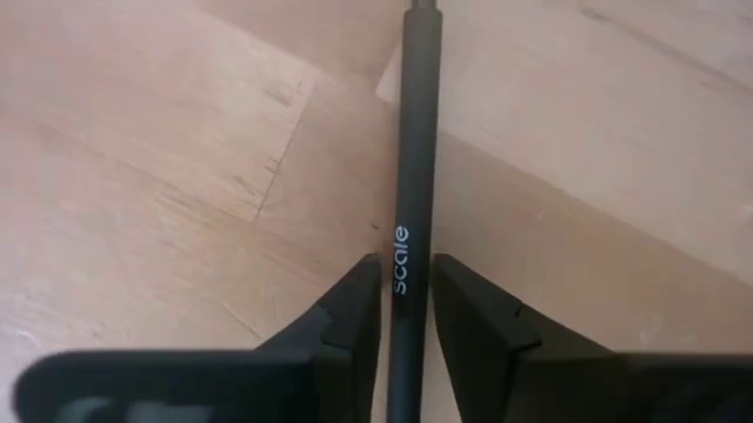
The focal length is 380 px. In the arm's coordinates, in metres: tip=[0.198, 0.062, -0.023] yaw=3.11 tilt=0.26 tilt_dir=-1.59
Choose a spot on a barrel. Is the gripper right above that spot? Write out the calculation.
Barrel: pixel (400, 261)
Going straight down, the gripper lands at: (413, 275)
Gap right in the picture ≈ -0.004 m
Gap up in the picture ≈ 0.007 m
Picture right, in the arm's axes = (cos(yaw), sin(yaw)) = (cos(3.11), sin(3.11)) = (-1.000, 0.032)
Picture up, in the arm's axes = (-sin(yaw), cos(yaw)) = (-0.032, -1.000)
Move = gap right × picture right + gap up × picture up = -0.004 × (-1.000, 0.032) + 0.007 × (-0.032, -1.000) = (0.004, -0.007) m
Target = tip + move = (0.198, 0.062) + (0.004, -0.007) = (0.202, 0.055) m
Length of the move = √(0.004² + (-0.007)²) = 0.008 m
Lined up (within 0.02 m)? 0.008 < 0.02, so yes
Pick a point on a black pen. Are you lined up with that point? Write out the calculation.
Black pen: pixel (412, 176)
Going straight down, the gripper lands at: (413, 275)
Gap right in the picture ≈ -0.002 m
Gap up in the picture ≈ 0.028 m
Picture right, in the arm's axes = (cos(yaw), sin(yaw)) = (cos(3.11), sin(3.11)) = (-1.000, 0.032)
Picture up, in the arm's axes = (-sin(yaw), cos(yaw)) = (-0.032, -1.000)
Move = gap right × picture right + gap up × picture up = -0.002 × (-1.000, 0.032) + 0.028 × (-0.032, -1.000) = (0.001, -0.028) m
Target = tip + move = (0.198, 0.062) + (0.001, -0.028) = (0.199, 0.034) m
Length of the move = √(0.001² + (-0.028)²) = 0.028 m
Lined up (within 0.02 m)? 0.028 ≥ 0.02, so no
